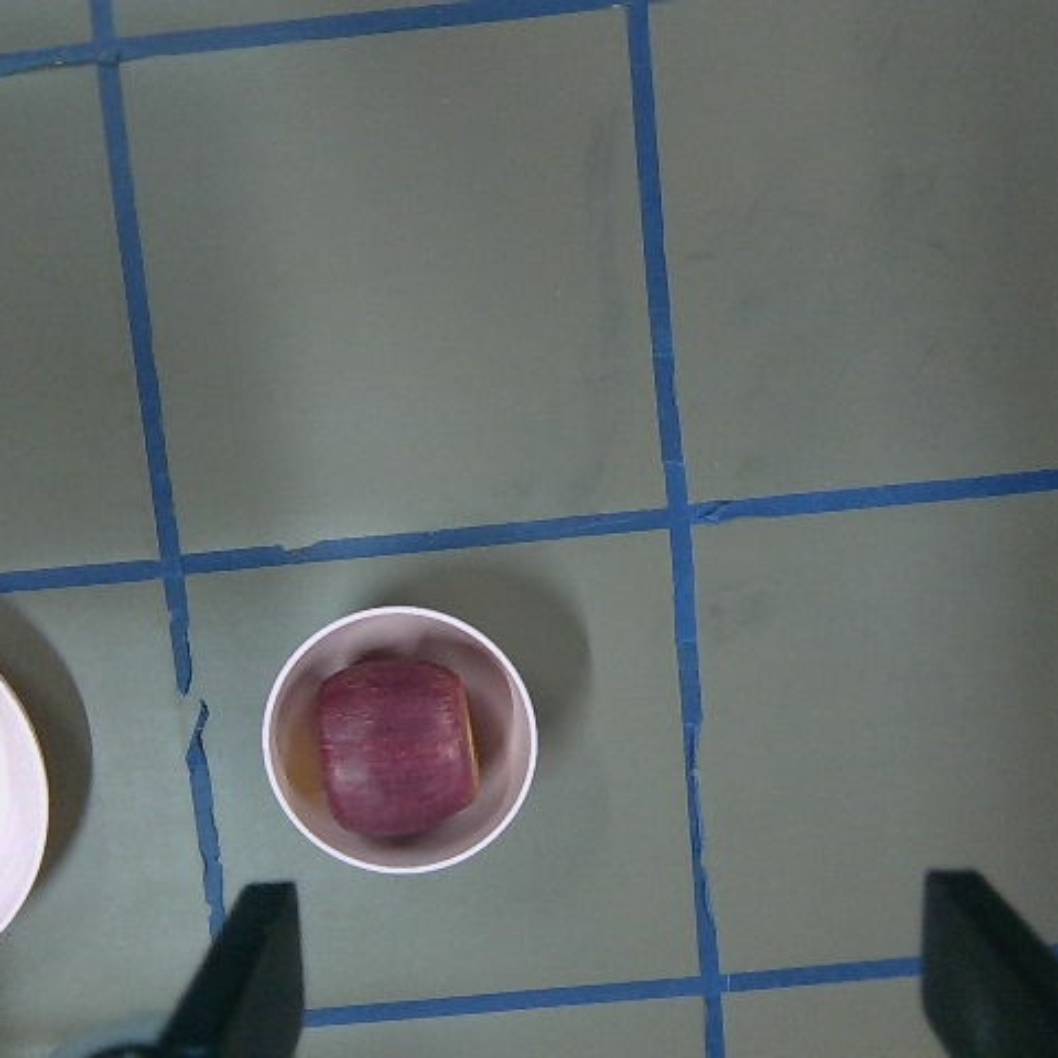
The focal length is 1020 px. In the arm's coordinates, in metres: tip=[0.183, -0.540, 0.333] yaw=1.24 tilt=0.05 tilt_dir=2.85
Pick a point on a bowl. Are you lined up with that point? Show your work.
Bowl: at (419, 633)
Spot straight below the gripper: (562, 615)
Gap right in the picture ≈ -0.066 m
Gap up in the picture ≈ -0.005 m
Picture right, in the arm's axes = (cos(yaw), sin(yaw)) = (cos(1.24), sin(1.24)) = (0.325, 0.946)
Picture up, in the arm's axes = (-sin(yaw), cos(yaw)) = (-0.946, 0.325)
Move = gap right × picture right + gap up × picture up = -0.066 × (0.325, 0.946) + (-0.005) × (-0.946, 0.325) = (-0.017, -0.064) m
Goal = tip + move = (0.183, -0.540) + (-0.017, -0.064) = (0.166, -0.604) m
Length of the move = √((-0.017)² + (-0.064)²) = 0.066 m
Lined up (within 0.02 m)? 0.066 ≥ 0.02, so no
